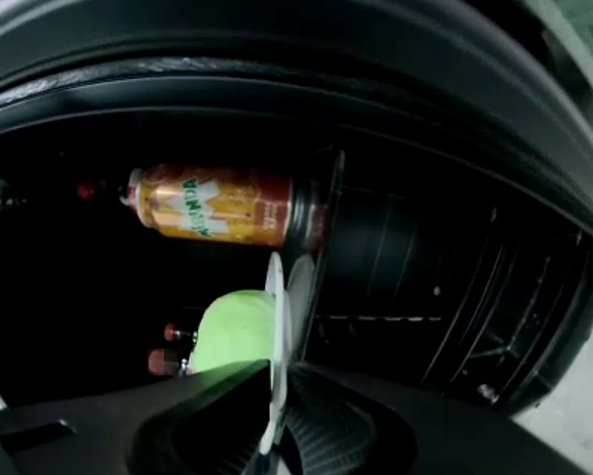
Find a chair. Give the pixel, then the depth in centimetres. Not in frame.
